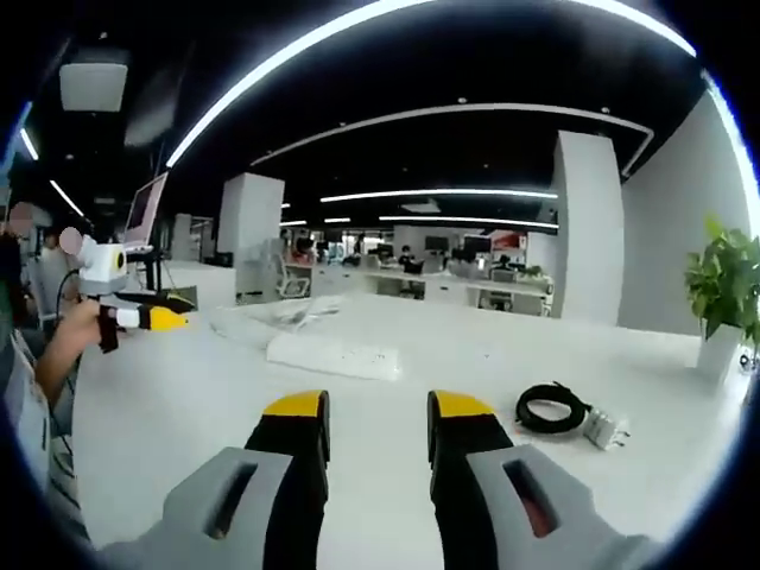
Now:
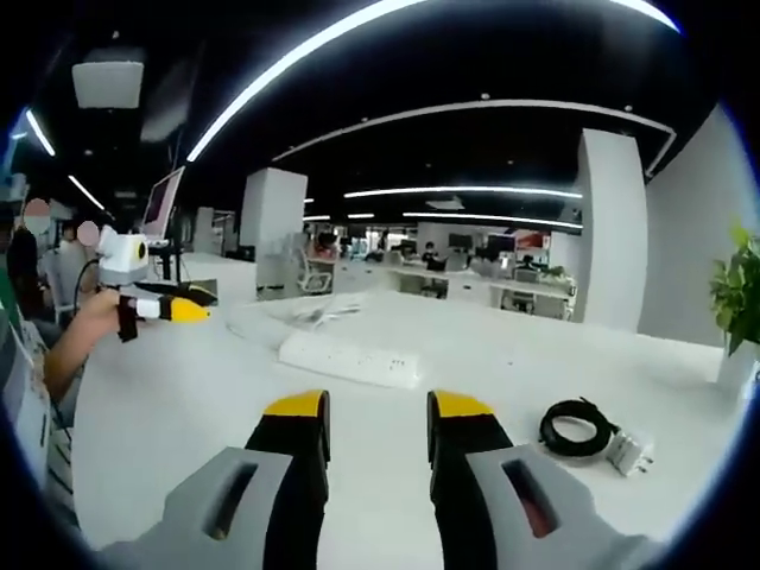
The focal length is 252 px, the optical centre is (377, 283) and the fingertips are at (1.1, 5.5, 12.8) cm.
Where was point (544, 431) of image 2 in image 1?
[520, 412]
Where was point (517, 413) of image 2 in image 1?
[494, 399]
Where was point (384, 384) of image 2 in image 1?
[367, 376]
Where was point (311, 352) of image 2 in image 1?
[297, 350]
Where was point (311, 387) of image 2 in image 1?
[310, 388]
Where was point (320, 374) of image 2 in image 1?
[307, 371]
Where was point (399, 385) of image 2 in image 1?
[381, 378]
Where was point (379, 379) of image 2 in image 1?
[362, 372]
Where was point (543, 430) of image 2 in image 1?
[519, 412]
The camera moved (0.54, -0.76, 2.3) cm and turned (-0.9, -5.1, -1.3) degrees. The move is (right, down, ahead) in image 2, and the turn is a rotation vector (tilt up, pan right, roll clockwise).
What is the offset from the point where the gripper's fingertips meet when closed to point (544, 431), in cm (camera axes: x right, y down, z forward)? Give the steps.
Same point in image 1: (520, 412)
Lens distortion: too large to triangulate
Depth by eye ≈ 18.8 cm
Right of the camera ≈ 17.8 cm
Down from the camera ≈ 15.8 cm
Offset = (right, down, depth) - fingertips = (17.8, 15.8, 18.8) - (1.1, 5.5, 12.8) = (16.7, 10.3, 6.0) cm
Would closing now pinch that exact spot? no
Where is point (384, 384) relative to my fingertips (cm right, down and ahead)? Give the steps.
Same point in image 1: (367, 376)
Lens distortion: too large to triangulate
Depth by eye ≈ 32.3 cm
Right of the camera ≈ 0.9 cm
Down from the camera ≈ 13.7 cm
Offset = (right, down, depth) - fingertips = (0.9, 13.7, 32.3) - (1.1, 5.5, 12.8) = (-0.2, 8.2, 19.5) cm
Would closing now pinch that exact spot? no
